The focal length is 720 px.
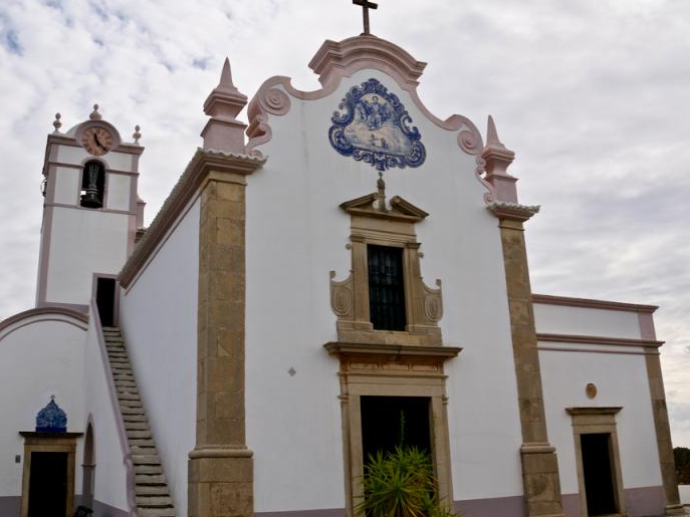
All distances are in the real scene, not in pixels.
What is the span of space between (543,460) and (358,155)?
5815mm

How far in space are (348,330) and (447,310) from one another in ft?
6.31

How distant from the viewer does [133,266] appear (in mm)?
14761

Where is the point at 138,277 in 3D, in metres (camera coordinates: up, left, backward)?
(-0.39, 4.26, -14.68)

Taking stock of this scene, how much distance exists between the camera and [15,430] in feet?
52.0

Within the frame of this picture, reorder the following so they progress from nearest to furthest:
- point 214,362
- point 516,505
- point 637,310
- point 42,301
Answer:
point 214,362
point 516,505
point 637,310
point 42,301

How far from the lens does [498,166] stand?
514 inches

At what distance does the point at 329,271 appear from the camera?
1072cm

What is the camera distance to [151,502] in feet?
32.8

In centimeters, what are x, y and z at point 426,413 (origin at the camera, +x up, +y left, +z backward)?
(-238, -125, -1104)

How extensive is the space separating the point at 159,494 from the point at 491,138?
27.3 ft

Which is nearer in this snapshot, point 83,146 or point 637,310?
point 637,310

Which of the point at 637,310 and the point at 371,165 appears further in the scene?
the point at 637,310

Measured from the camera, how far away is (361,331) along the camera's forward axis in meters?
10.6

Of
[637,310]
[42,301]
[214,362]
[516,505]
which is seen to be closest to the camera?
[214,362]

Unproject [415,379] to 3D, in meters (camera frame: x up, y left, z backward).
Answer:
(-1.84, -1.06, -10.88)

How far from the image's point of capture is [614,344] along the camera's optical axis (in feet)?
47.5

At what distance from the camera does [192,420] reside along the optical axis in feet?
32.0

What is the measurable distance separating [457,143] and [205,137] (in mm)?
4579

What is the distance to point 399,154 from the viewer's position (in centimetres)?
1196

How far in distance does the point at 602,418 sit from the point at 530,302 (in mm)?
3102

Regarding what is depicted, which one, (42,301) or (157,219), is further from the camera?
(42,301)

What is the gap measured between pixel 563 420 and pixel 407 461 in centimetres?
544
